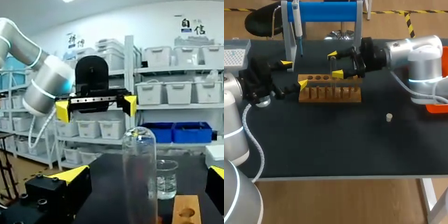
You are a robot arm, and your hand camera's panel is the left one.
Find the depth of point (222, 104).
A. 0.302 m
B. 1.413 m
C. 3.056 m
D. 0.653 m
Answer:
B.
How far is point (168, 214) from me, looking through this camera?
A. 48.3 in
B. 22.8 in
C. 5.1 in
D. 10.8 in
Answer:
D.
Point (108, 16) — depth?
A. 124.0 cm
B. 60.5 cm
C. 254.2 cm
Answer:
C.
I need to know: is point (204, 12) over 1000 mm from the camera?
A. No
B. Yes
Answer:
B.
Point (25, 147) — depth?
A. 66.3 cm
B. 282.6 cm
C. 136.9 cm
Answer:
B.
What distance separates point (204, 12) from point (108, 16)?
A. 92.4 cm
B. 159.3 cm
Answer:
B.
